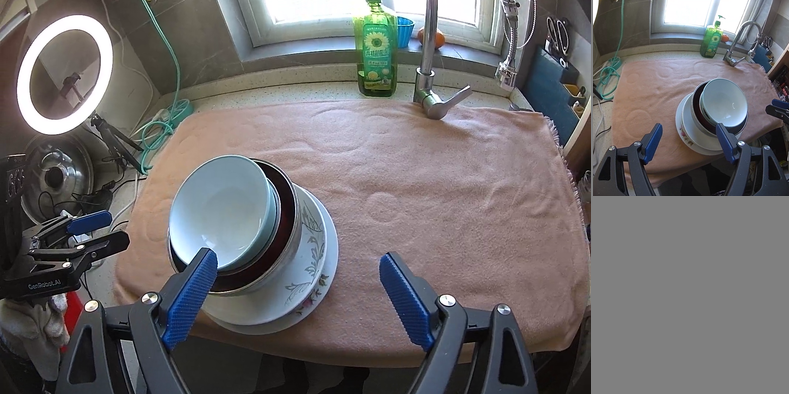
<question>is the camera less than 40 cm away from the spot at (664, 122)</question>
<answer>yep</answer>
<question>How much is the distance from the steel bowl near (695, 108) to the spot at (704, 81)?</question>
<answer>Roughly 21 cm in a straight line.</answer>
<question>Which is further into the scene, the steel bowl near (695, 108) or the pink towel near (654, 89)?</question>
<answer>The farther one is the pink towel.</answer>
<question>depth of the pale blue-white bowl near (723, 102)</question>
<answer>Its depth is about 20 cm.</answer>
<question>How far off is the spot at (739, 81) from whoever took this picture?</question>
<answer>It's about 43 cm away.</answer>
